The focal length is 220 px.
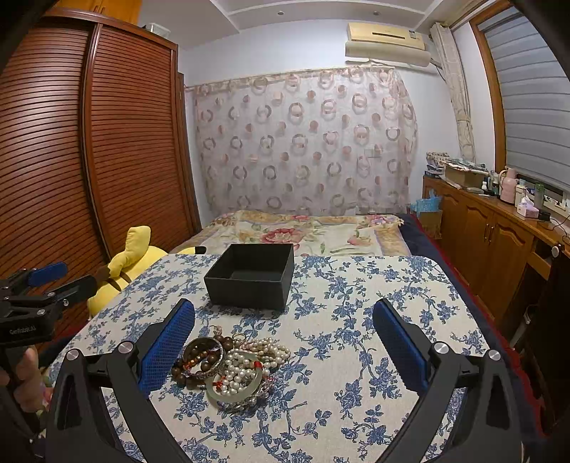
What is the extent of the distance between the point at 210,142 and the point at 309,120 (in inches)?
42.68

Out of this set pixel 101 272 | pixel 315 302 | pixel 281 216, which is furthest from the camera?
pixel 281 216

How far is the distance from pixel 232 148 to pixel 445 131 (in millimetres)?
2298

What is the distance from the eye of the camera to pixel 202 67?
1789 mm

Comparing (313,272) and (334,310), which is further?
(313,272)

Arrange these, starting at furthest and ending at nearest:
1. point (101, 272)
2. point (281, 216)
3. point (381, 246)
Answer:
point (281, 216), point (381, 246), point (101, 272)

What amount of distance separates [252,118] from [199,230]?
1.247 metres

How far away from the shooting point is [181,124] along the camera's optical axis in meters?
1.249

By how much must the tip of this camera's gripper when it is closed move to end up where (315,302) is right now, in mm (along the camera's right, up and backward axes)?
(49, -64, -212)

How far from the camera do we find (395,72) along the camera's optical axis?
149.9 cm

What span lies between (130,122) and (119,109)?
0.359ft

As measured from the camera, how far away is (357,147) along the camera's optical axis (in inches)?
75.98

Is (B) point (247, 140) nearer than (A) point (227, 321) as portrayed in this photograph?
No

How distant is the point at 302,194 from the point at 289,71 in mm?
1315

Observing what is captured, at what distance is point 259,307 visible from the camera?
1.103 ft

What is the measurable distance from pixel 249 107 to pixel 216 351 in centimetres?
227.2

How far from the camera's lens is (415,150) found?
182.7cm

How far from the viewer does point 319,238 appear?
1.245 meters

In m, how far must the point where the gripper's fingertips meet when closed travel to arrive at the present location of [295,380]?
0.152

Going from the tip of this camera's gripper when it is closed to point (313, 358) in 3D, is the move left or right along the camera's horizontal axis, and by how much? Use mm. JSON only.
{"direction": "right", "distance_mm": 35}

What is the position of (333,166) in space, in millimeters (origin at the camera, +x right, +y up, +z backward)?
(493, 736, -2053)

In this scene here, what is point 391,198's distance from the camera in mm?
2035

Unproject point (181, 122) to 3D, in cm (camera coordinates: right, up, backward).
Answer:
(-71.4, 82.7, -125.7)

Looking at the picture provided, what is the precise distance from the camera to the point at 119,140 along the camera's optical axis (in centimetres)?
75.6

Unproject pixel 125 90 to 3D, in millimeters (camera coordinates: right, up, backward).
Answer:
(-808, 767, -695)

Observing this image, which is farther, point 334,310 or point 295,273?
point 295,273

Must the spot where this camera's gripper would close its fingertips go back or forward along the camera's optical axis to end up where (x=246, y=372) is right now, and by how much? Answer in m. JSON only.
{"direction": "forward", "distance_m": 0.078}
